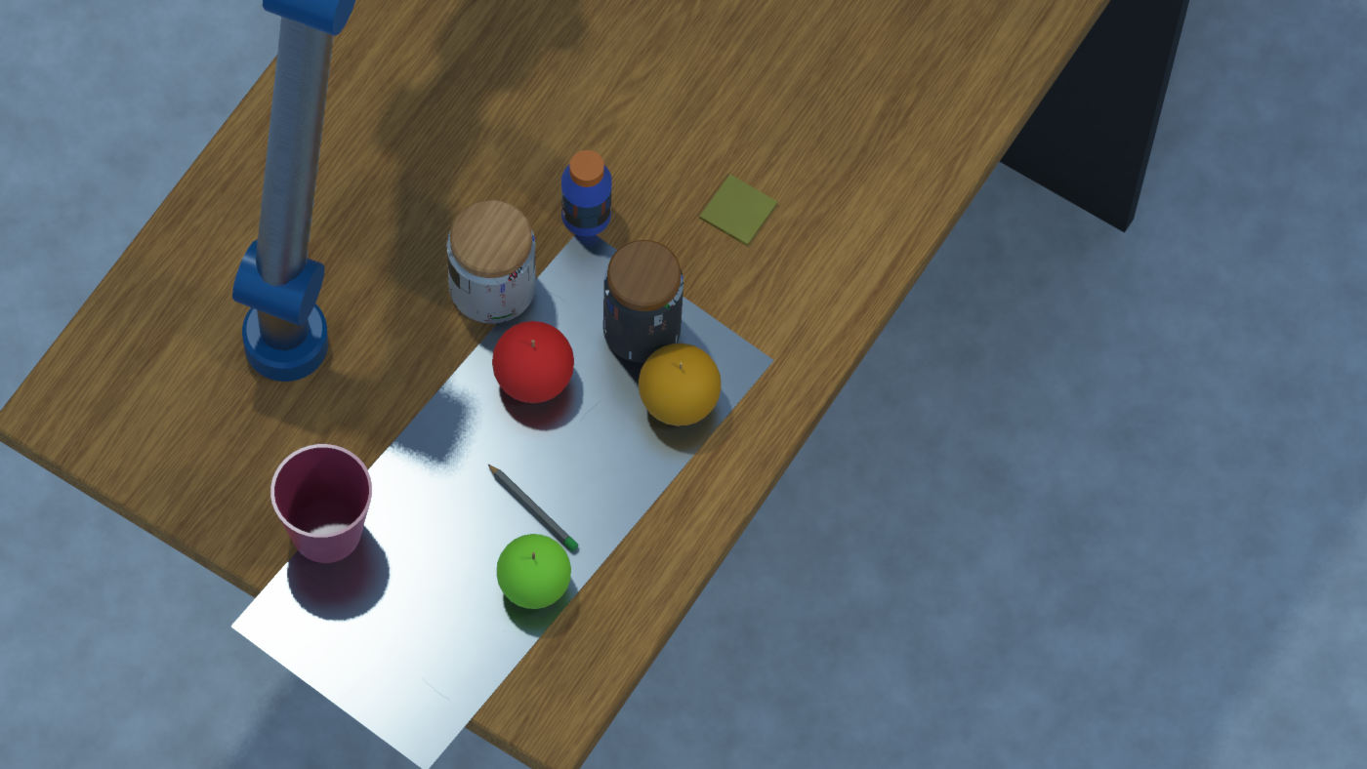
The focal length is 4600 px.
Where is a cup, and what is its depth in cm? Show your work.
Position in the image: (322, 501)
Opposite edges: (298, 450), (354, 548)
Apparent span = √((354 - 298)² + (548 - 450)²) = 113 px
Actual span ≈ 9.6 cm
Distance = focal length · actual span / apparent span = 4600 · 9.6 / 113 = 390.8 cm
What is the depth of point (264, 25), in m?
5.096
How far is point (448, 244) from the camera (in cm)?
399.8
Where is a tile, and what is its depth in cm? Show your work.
Position in the image: (738, 210)
Opposite edges: (715, 196), (763, 224)
Apparent span = √((763 - 715)² + (224 - 196)²) = 56 px
Actual span ≈ 5.0 cm
Distance = focal length · actual span / apparent span = 4600 · 5.0 / 56 = 410.7 cm
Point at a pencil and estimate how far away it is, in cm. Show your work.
Position in the image: (534, 508)
Opposite edges: (488, 464), (575, 548)
Apparent span = √((575 - 488)² + (548 - 464)²) = 121 px
Actual span ≈ 10.8 cm
Distance = focal length · actual span / apparent span = 4600 · 10.8 / 121 = 410.6 cm
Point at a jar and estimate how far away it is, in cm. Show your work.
Position in the image: (491, 262)
Opposite edges: (448, 261), (535, 261)
Apparent span = 535 - 448 = 87 px
Actual span ≈ 7.5 cm
Distance = focal length · actual span / apparent span = 4600 · 7.5 / 87 = 396.6 cm
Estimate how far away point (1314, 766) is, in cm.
476.3
